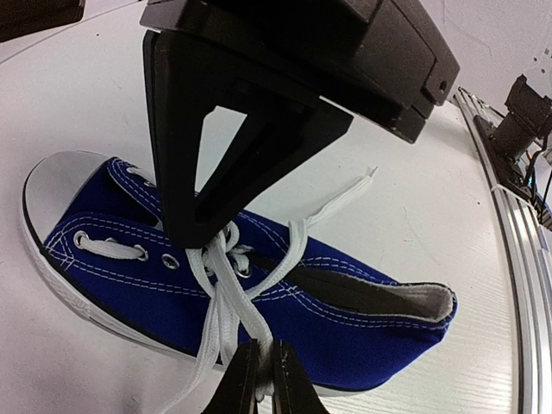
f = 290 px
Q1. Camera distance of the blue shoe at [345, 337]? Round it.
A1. I'd say 12 centimeters.

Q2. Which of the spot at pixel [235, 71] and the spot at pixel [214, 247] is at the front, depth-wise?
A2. The spot at pixel [235, 71], I think.

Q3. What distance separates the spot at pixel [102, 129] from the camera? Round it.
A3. The spot at pixel [102, 129] sits about 23 centimeters away.

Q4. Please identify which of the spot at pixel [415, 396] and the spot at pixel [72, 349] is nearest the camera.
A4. I'd say the spot at pixel [72, 349].

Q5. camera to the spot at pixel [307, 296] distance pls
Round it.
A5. I'd estimate 13 centimeters.

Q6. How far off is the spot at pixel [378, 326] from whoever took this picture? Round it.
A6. 12 centimeters or so.

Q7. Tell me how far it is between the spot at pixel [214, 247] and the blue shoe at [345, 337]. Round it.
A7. Around 7 centimeters.

